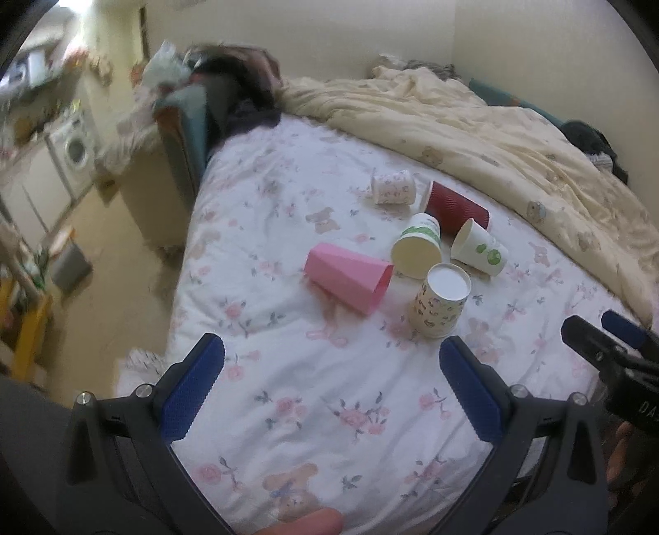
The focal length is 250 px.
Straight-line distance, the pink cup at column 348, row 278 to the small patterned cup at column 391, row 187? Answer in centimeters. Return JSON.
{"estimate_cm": 24}
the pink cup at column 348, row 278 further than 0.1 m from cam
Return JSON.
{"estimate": true}
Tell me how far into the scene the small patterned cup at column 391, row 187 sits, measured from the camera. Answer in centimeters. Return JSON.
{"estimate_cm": 43}
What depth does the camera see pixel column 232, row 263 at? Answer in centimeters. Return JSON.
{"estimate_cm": 34}
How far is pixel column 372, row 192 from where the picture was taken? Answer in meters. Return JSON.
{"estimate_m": 0.47}
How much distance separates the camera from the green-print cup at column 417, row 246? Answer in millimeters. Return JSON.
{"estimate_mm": 316}
